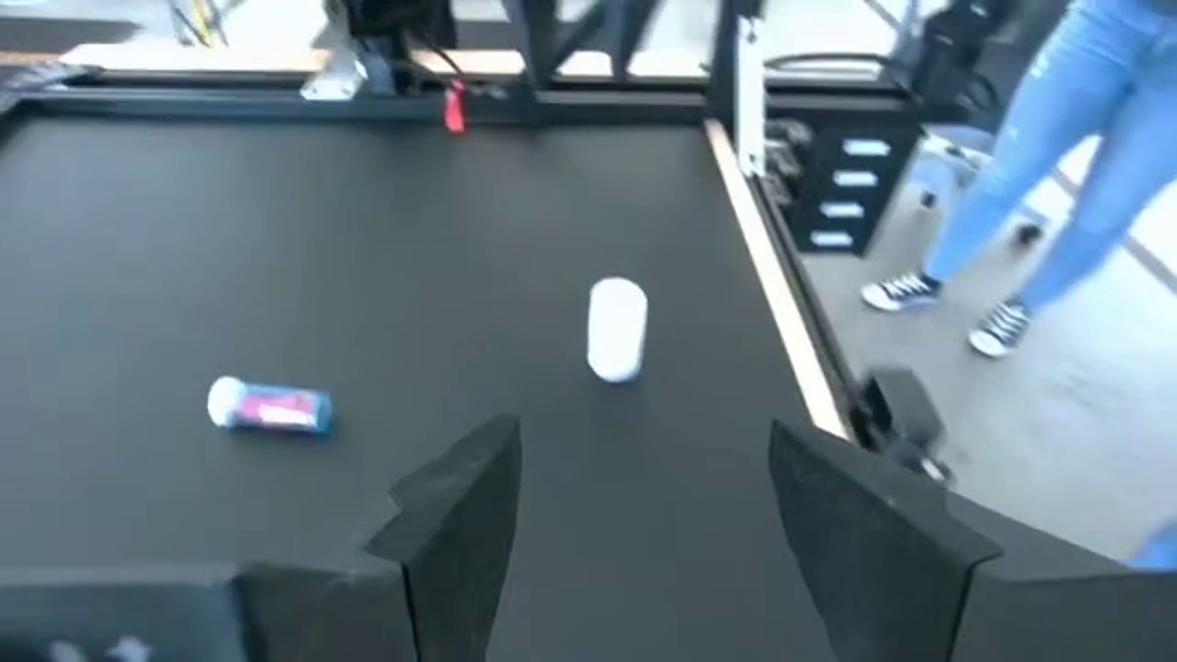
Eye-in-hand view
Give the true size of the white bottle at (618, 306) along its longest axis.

6.8 centimetres

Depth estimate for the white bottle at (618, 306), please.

35.3 centimetres

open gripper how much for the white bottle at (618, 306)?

3.4 centimetres

